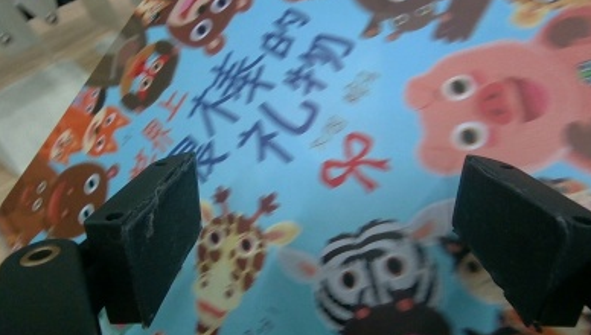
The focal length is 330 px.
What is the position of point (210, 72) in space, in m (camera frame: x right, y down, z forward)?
(-0.042, -0.047, 0.164)

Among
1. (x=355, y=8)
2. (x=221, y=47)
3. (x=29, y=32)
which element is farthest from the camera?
(x=29, y=32)

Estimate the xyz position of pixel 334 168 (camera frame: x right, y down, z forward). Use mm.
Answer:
(15, 0, 125)

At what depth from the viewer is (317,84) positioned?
13.8 centimetres

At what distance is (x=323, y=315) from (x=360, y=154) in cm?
5.8

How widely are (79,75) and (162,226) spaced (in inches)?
12.24

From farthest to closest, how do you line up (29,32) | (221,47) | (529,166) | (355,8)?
1. (29,32)
2. (221,47)
3. (355,8)
4. (529,166)

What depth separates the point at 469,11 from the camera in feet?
0.413

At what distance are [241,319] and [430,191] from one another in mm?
82

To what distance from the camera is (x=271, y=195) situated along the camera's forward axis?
0.132 meters

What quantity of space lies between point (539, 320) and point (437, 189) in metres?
0.051

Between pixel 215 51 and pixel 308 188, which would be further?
pixel 215 51

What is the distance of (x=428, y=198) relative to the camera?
0.112 m

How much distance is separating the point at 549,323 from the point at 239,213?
101 mm

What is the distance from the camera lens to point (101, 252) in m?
0.063

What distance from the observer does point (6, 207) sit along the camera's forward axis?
19.8cm

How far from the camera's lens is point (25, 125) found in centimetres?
27.1

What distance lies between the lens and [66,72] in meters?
0.318

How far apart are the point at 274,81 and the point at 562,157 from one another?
0.358 ft

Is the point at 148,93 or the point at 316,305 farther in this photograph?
the point at 148,93

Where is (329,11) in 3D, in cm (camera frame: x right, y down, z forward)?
(1.5, -7.0, 14.7)

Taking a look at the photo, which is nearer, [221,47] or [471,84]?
[471,84]

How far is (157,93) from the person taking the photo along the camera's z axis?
0.175 meters
